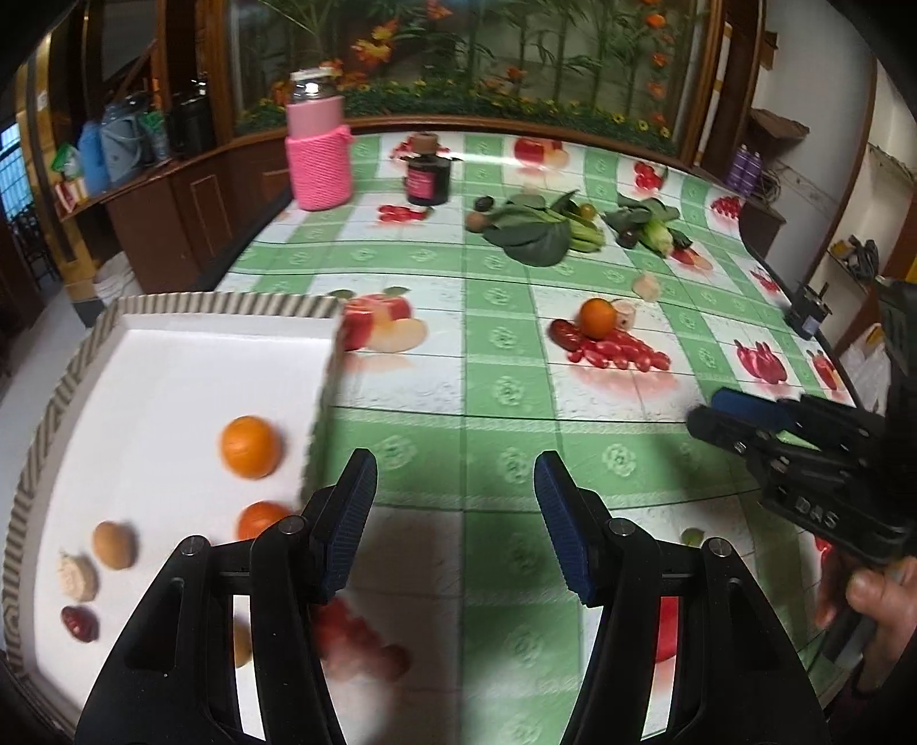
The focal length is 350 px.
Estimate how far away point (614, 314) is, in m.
0.245
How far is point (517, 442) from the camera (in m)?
0.202
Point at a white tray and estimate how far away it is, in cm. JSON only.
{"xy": [183, 394], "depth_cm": 19.1}
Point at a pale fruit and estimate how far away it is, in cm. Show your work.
Position in the image: (402, 334)
Edges: (367, 345), (426, 328)
Span in pixels = sqrt((426 - 367)^2 + (345 - 328)^2) = 61 px
Real span ≈ 4.5 cm
Distance from the camera = focal length * real span / span in pixels = 350 * 4.5 / 61 = 25.8 cm
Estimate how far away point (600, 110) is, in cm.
97.1
